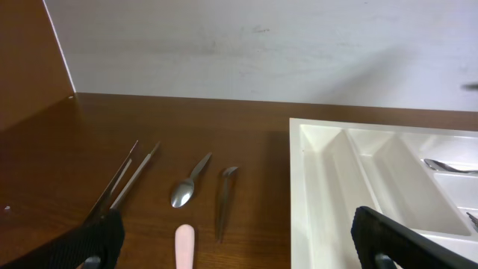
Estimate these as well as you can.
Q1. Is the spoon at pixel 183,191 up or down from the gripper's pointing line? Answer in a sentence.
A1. It's down.

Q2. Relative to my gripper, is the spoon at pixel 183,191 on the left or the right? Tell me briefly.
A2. Easy: left.

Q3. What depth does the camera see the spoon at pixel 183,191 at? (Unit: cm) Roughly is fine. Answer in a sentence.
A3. The depth is 34 cm.

